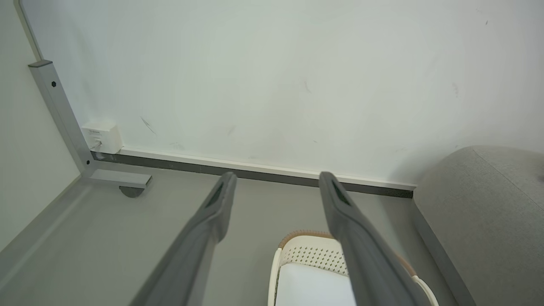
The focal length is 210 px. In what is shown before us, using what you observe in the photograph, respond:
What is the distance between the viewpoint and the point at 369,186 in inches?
31.56

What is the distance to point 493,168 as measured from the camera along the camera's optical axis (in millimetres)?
467

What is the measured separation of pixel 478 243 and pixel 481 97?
0.430 m

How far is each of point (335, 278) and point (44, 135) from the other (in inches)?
30.37

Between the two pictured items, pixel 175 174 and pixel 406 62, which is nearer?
pixel 406 62

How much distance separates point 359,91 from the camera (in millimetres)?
587

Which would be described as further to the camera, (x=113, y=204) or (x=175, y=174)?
(x=175, y=174)

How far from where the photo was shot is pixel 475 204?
1.531 ft

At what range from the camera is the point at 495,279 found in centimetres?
39.7

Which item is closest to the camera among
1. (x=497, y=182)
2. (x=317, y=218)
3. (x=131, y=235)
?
(x=497, y=182)

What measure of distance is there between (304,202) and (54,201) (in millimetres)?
708

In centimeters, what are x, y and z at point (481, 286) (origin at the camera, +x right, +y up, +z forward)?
(45.6, -27.0, 42.2)

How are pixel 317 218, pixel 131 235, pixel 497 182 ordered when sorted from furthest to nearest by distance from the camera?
pixel 317 218
pixel 131 235
pixel 497 182

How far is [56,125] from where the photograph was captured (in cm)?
48.4

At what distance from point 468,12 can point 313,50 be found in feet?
1.240

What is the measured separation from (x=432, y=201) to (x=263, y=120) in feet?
1.808

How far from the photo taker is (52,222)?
52.9 cm

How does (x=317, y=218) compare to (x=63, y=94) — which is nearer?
(x=63, y=94)

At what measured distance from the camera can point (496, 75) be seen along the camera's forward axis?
0.548 metres

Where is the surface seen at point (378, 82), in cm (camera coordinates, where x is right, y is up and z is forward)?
(29.5, 22.2, 57.2)

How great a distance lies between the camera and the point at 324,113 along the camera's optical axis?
2.068ft

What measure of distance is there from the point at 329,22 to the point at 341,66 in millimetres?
111

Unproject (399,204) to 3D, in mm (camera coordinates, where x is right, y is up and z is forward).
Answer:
(495, -163, 796)
